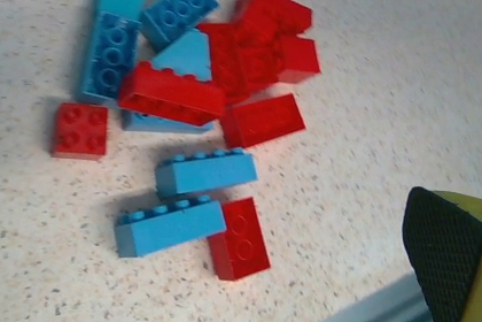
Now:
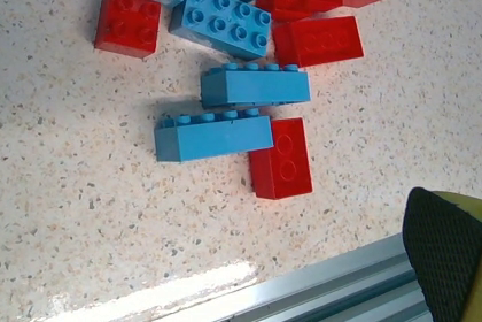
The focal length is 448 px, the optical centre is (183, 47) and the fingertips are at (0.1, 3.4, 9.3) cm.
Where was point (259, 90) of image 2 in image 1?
[208, 176]
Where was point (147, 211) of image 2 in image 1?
[113, 309]
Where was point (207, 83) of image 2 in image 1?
[160, 175]
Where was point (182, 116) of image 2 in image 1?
[137, 211]
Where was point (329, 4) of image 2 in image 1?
[266, 83]
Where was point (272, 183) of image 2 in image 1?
[230, 264]
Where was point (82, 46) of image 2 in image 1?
[39, 157]
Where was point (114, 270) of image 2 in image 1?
out of view
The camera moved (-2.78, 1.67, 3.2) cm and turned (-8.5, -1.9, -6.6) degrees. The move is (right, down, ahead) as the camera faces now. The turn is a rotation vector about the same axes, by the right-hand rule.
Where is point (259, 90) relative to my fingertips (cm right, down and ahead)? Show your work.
Match in image 1: (208, 176)
Lens distortion: small
With the camera's turn undone = (208, 176) rotated by (8.5, 1.9, 6.6) degrees = (211, 110)
Parallax in x = 211 - 259 = -48 px
Pixels from centre = 211 - 183 = 28 px
Depth = (focal length × move right - pixels from centre × move ahead) / parallax = (448 × (-2.78) - 28 × 3.2) / (-48) = (-1245.44 - 89.6) / (-48) = -1335.04 / (-48) = 27.8 cm
Right of the camera = (x - centre x) × depth / focal length = (259 - 183) × 27.8 / 448 = 4.7 cm
Down from the camera = (y - centre y) × depth / focal length = (90 - 47) × 27.8 / 448 = 2.7 cm
Offset = (right, down, depth) - fingertips = (4.7, 2.7, 27.8) - (0.1, 3.4, 9.3) = (4.6, -0.7, 18.5) cm
If I closed now, would that point be between the fingertips? no
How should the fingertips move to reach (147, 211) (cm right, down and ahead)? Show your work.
Match in image 1: (113, 309)
Lens distortion: small
With the camera's turn undone = (113, 309) rotated by (8.5, 1.9, 6.6) degrees = (109, 217)
Parallax in x = 109 - 147 = -38 px
Pixels from centre = 109 - 183 = -74 px
Depth = (focal length × move right - pixels from centre × move ahead) / parallax = (448 × (-2.78) - (-74) × 3.2) / (-38) = (-1245.44 - (-236.8)) / (-38) = -1008.64 / (-38) = 26.5 cm
Right of the camera = (x - centre x) × depth / focal length = (147 - 183) × 26.5 / 448 = -2.1 cm
Down from the camera = (y - centre y) × depth / focal length = (211 - 47) × 26.5 / 448 = 9.7 cm
Offset = (right, down, depth) - fingertips = (-2.1, 9.7, 26.5) - (0.1, 3.4, 9.3) = (-2.2, 6.3, 17.2) cm
If I closed now, would that point be between the fingertips? no
